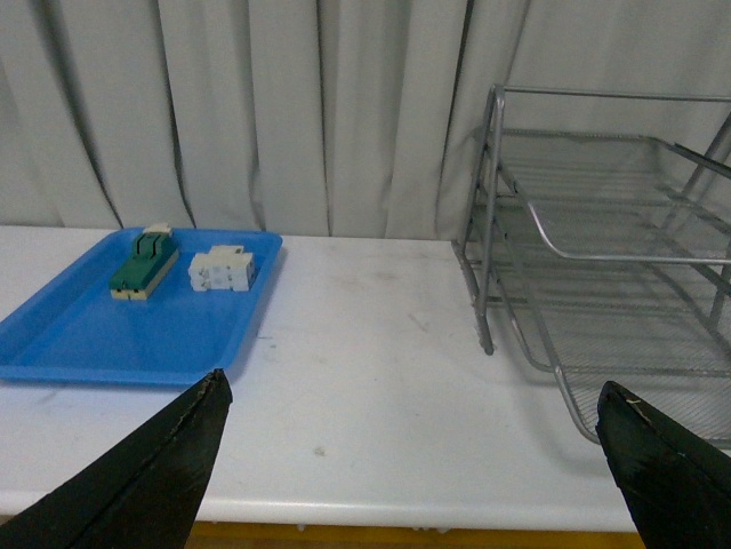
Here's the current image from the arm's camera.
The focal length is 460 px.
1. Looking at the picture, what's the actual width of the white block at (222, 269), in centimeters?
~8.4 cm
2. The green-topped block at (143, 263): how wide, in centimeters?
~5.6 cm
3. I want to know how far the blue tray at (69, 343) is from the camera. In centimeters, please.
~51.0 cm
